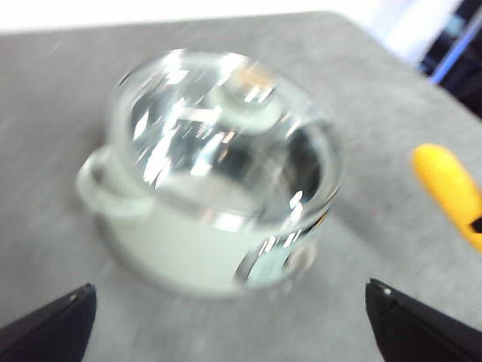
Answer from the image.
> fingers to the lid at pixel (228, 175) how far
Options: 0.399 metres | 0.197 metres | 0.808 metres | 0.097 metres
0.399 metres
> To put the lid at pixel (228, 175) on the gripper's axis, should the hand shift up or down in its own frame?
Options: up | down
down
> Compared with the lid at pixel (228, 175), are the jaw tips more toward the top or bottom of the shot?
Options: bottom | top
bottom
